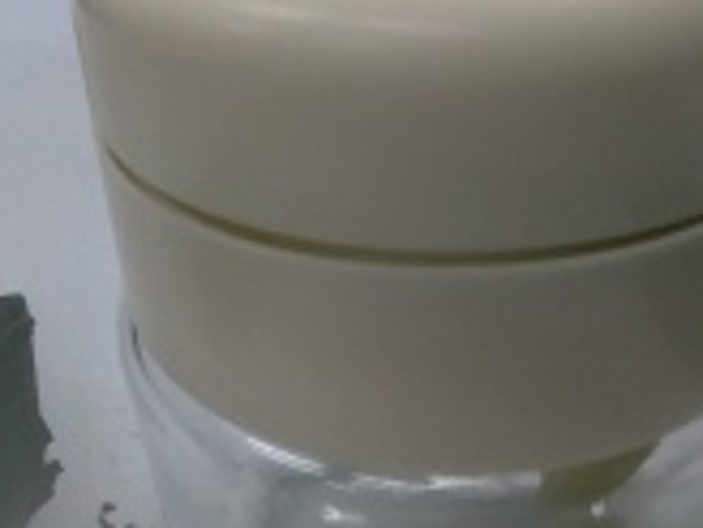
How long would a straight line from the spot at (490,122) to the spot at (276,225) be? [cm] No need to be exact. Tell me briefly. Estimated: 2 centimeters.
Estimate the distance between the camera and the spot at (117,470). [cm] No need to be exact. Tell me briefly. Looks like 19 centimeters.
i need the depth for the spot at (242,251)
[cm] No need to be exact. Tell me briefly. Around 8 centimeters.
Please compute the straight-line distance between the spot at (117,470) and the spot at (57,203). [cm] No need to be exact. Answer in a sentence. I get 11 centimeters.
Let me know whether the spot at (490,122) is farther from the camera than 5 centimeters. Yes.
For this image, determine the depth of the spot at (117,139). [cm] No need to be exact. Answer in a sentence. It's 9 centimeters away.
depth of the spot at (276,225)
[cm] No need to be exact. Tell me briefly. 8 centimeters from the camera.
